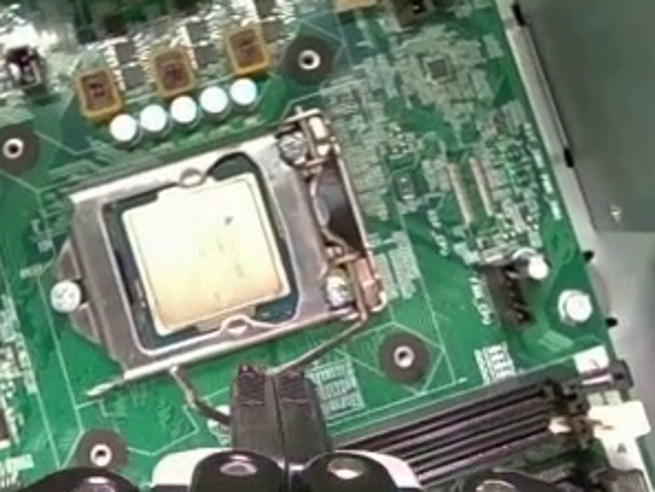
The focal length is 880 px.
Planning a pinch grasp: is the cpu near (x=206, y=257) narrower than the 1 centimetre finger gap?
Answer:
nope
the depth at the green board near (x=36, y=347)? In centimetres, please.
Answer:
Looks like 20.8 centimetres.
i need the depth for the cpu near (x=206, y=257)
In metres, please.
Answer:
0.204 metres from the camera.
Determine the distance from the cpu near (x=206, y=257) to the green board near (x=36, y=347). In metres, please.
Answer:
It's about 0.046 metres.
